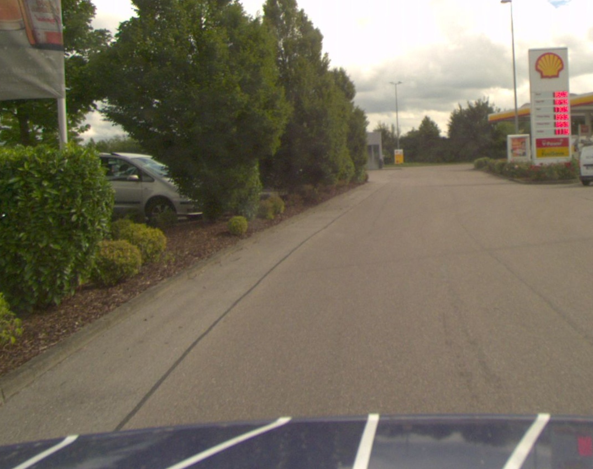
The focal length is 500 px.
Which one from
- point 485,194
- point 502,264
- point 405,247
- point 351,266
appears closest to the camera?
point 502,264

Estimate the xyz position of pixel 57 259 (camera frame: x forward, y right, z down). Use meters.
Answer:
(5.01, -2.09, 0.19)

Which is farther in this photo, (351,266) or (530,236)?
(530,236)

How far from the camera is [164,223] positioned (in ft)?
35.3

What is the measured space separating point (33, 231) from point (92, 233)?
575 mm

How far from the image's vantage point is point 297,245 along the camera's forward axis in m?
9.89

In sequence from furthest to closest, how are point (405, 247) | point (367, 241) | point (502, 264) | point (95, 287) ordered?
1. point (367, 241)
2. point (405, 247)
3. point (502, 264)
4. point (95, 287)

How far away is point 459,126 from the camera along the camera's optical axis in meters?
73.3

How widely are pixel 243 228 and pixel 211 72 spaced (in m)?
2.87

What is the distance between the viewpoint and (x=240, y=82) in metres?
8.93

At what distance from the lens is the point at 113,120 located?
8971 millimetres

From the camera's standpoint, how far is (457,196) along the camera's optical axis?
59.4 ft

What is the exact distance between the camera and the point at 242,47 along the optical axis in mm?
9392

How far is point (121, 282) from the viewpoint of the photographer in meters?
6.08

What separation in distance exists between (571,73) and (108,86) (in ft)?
79.0

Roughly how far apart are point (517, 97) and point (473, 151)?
4246cm

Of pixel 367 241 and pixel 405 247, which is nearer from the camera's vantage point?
pixel 405 247

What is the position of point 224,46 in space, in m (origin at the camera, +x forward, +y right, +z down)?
(8.84, -1.23, -3.33)

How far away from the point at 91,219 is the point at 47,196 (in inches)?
17.7

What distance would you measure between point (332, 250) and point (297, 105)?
8623 mm

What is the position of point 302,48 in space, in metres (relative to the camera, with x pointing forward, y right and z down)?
(15.28, 0.24, -5.80)

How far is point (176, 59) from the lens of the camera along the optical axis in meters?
8.59

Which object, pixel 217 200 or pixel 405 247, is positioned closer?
pixel 405 247
